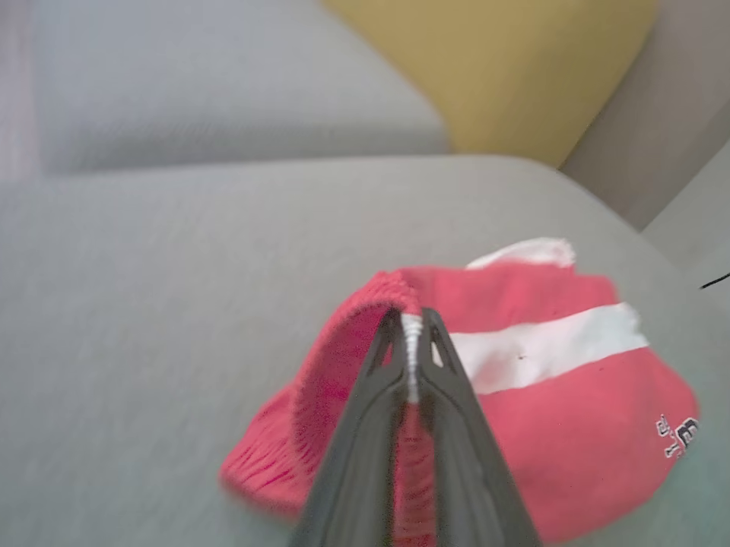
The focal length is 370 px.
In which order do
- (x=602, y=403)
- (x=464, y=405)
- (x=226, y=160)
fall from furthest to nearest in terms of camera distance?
(x=226, y=160) > (x=602, y=403) > (x=464, y=405)

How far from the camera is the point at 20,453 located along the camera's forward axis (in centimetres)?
15.2

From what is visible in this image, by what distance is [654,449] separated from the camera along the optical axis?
18.7 centimetres

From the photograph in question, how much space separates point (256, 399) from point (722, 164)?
1104 millimetres

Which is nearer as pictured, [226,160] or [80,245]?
[80,245]

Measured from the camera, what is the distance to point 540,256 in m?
0.306

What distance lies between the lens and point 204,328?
8.28 inches

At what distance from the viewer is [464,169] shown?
18.48 inches

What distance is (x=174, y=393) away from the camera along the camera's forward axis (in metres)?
0.182

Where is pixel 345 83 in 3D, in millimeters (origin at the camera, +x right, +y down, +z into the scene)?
(-29, -294, 593)

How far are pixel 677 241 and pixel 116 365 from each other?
116.1cm

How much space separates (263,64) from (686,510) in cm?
65.4

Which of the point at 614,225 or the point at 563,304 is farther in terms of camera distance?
the point at 614,225

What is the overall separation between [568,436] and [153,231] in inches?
10.81

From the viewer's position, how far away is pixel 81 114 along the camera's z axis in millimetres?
410

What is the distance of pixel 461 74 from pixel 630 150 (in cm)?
39.3

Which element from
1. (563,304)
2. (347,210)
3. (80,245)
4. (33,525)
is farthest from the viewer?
(347,210)

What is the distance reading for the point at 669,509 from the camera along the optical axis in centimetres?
20.0

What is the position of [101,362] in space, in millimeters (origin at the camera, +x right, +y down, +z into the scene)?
(-124, 42, 185)

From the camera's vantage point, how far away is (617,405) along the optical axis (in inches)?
7.34

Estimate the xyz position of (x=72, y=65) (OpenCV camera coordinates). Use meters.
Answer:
(-0.330, -0.236, 0.454)

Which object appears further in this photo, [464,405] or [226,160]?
[226,160]

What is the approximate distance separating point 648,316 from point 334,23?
34.18 inches
